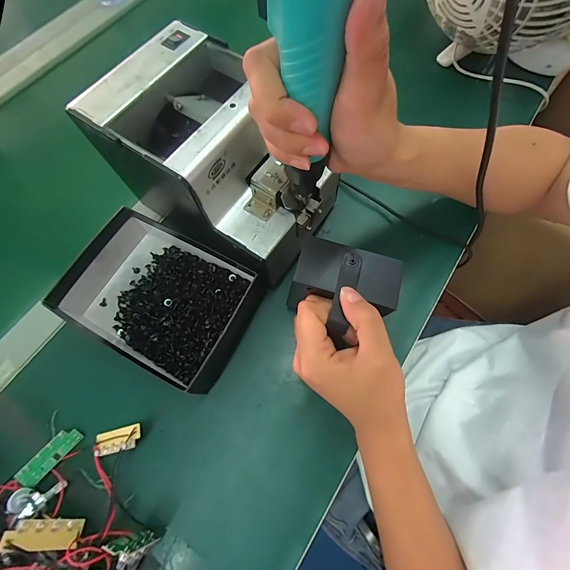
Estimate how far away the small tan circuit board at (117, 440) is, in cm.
27.7
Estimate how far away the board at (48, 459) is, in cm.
27.6
